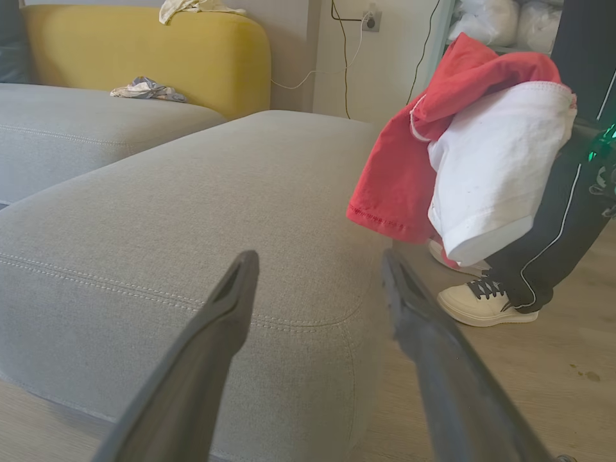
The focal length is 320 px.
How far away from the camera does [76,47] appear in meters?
1.265

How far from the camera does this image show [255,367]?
320 mm

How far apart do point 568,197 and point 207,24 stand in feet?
4.110

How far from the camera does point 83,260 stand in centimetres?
36.2

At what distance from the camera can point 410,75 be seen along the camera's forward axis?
1.548 meters

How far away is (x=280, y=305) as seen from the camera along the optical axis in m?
0.327

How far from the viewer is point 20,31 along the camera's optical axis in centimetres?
127.1

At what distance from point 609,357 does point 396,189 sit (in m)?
0.870

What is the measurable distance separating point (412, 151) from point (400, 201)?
1.99 inches

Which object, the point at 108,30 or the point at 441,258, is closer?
the point at 441,258

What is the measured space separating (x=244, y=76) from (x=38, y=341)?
3.621ft

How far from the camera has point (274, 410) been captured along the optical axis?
1.094 ft

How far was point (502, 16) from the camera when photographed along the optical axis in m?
1.230

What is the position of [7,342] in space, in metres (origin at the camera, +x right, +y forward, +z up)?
(-0.376, 0.405, -0.139)

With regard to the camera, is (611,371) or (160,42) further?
(160,42)

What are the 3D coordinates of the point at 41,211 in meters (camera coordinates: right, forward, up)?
(-0.344, 0.420, 0.025)

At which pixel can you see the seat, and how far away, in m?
[176, 211], 0.426 m

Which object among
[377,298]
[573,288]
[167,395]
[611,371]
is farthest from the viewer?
[573,288]
